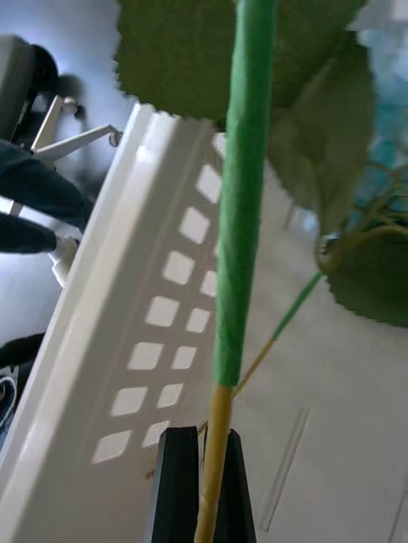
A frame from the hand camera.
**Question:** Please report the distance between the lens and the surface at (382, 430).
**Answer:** 18.2 centimeters

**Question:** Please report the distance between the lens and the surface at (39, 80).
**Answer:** 161.1 centimeters

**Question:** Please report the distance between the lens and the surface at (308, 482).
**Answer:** 19.1 centimeters

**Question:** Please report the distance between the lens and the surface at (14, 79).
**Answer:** 143.7 centimeters

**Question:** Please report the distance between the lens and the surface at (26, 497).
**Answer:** 14.7 centimeters

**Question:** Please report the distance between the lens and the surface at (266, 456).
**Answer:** 20.2 centimeters

